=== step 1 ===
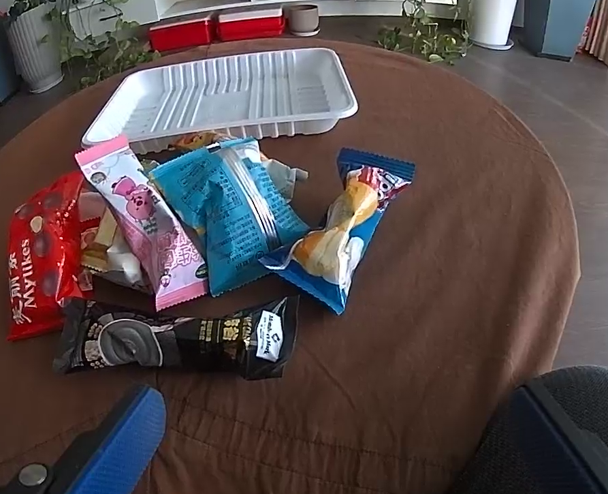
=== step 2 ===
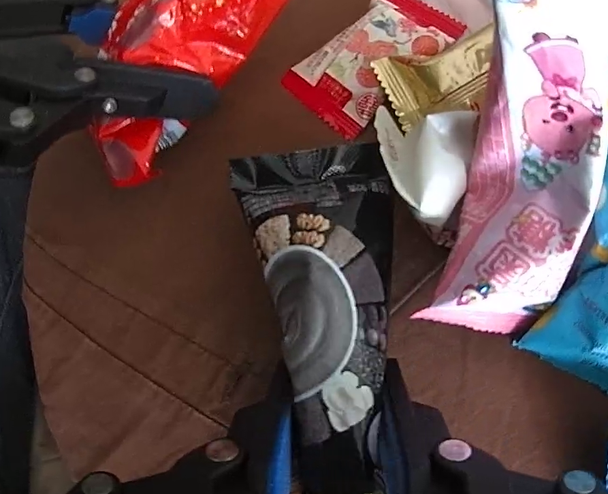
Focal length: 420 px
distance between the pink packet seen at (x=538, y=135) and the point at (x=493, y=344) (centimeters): 6.6
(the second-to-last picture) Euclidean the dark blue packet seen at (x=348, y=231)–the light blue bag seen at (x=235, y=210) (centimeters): 6.9
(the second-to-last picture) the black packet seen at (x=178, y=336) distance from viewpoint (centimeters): 20.7
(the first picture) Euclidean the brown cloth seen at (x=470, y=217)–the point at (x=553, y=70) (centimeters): 197.6
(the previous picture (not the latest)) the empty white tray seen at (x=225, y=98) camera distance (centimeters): 47.1
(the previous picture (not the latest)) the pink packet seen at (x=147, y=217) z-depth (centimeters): 24.0
